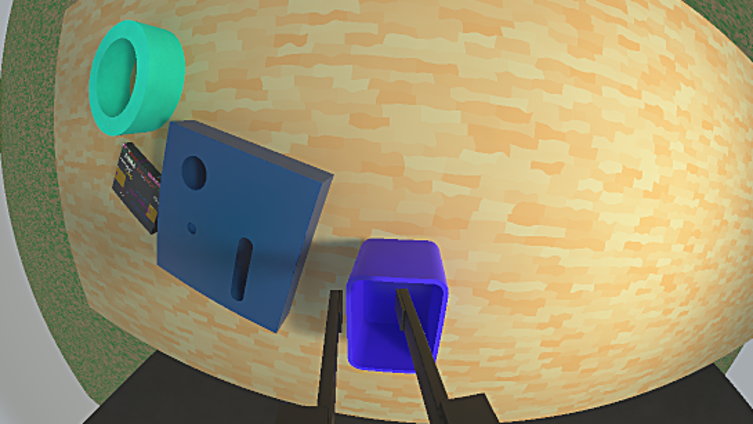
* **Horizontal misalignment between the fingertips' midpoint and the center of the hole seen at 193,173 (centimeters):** 16.1
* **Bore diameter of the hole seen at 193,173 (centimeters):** 2.9
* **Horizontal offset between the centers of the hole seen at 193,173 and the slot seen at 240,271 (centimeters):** 9.0
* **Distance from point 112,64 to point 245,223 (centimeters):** 23.0
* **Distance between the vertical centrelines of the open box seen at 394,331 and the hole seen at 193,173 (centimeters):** 19.3
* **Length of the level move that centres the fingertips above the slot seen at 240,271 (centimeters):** 11.6
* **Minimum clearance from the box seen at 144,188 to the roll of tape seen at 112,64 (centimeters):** 1.7
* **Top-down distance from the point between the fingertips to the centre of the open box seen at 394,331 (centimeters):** 4.4
